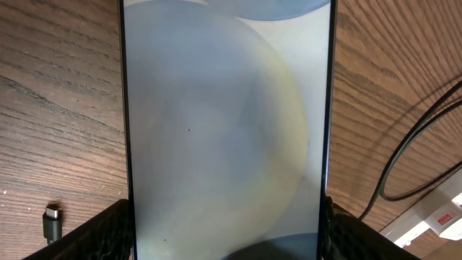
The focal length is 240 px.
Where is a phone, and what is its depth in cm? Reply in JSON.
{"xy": [228, 58], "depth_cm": 7.9}
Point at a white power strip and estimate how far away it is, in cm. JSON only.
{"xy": [435, 213], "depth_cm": 35.0}
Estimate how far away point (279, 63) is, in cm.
8.0
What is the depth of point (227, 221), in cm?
8.9
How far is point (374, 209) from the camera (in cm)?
34.1
